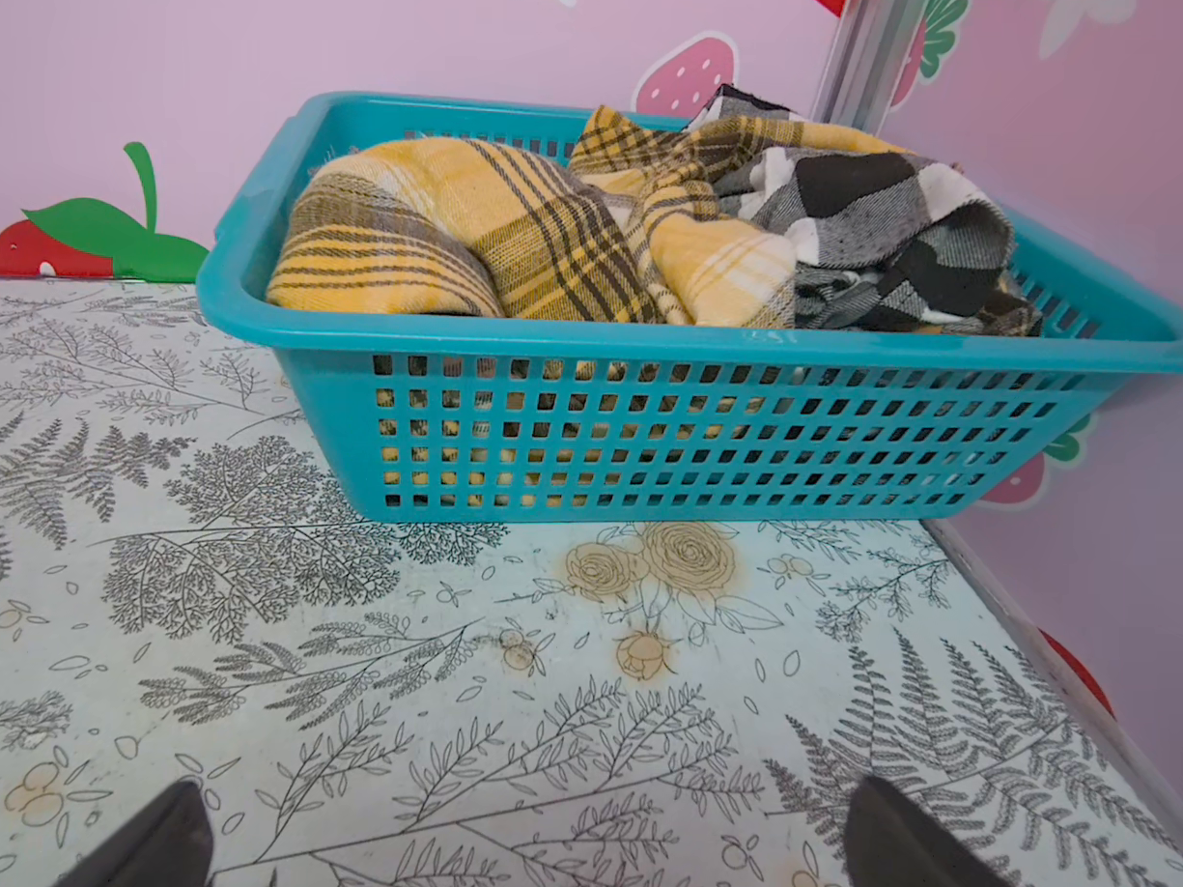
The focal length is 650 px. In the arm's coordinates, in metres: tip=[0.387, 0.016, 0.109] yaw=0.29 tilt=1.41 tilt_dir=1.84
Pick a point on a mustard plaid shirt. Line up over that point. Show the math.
Mustard plaid shirt: pixel (515, 236)
Going straight down, the gripper lands: below the image
Offset right in the image ≈ -0.003 m
Offset up in the image ≈ 0.207 m
Image right, in the arm's axes = (cos(yaw), sin(yaw)) = (cos(0.29), sin(0.29)) = (0.958, 0.286)
Image up, in the arm's axes = (-sin(yaw), cos(yaw)) = (-0.286, 0.958)
Move = offset right × image right + offset up × image up = -0.003 × (0.958, 0.286) + 0.207 × (-0.286, 0.958) = (-0.062, 0.197) m
Target = tip + move = (0.387, 0.016) + (-0.062, 0.197) = (0.325, 0.213) m
Distance to move = √((-0.062)² + 0.197²) = 0.207 m
Lined up before the move (within 0.02 m)? 0.207 ≥ 0.02, so no
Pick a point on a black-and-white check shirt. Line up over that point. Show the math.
Black-and-white check shirt: pixel (887, 226)
Going straight down, the gripper lands: below the image
Offset right in the image ≈ 0.137 m
Offset up in the image ≈ 0.196 m
Image right, in the arm's axes = (cos(yaw), sin(yaw)) = (cos(0.29), sin(0.29)) = (0.958, 0.286)
Image up, in the arm's axes = (-sin(yaw), cos(yaw)) = (-0.286, 0.958)
Move = offset right × image right + offset up × image up = 0.137 × (0.958, 0.286) + 0.196 × (-0.286, 0.958) = (0.075, 0.227) m
Target = tip + move = (0.387, 0.016) + (0.075, 0.227) = (0.462, 0.243) m
Distance to move = √(0.075² + 0.227²) = 0.239 m
Lined up before the move (within 0.02 m)? 0.239 ≥ 0.02, so no
